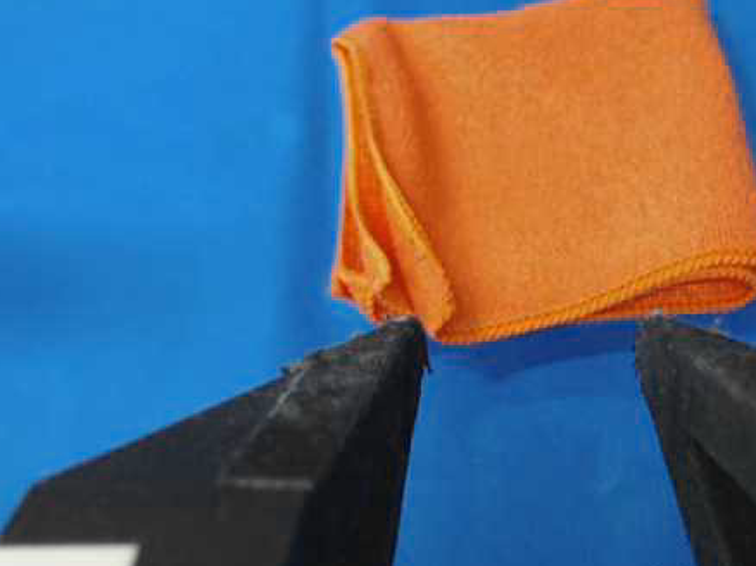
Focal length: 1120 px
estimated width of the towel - 138 millimeters
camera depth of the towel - 385 millimeters
